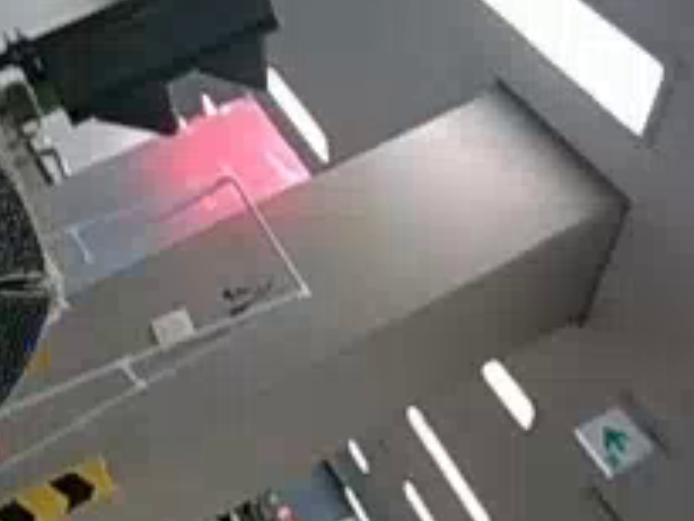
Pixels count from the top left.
The depth of point 658,316 is 268 centimeters.
Measured from the camera, point 604,434 is 303 centimeters away.
In camera coordinates, point 130,42 has a depth of 217 centimeters.
From where the picture was taken, point 194,255 is about 255 centimeters away.
From the look of it, point 18,451 is 215 centimeters from the camera.
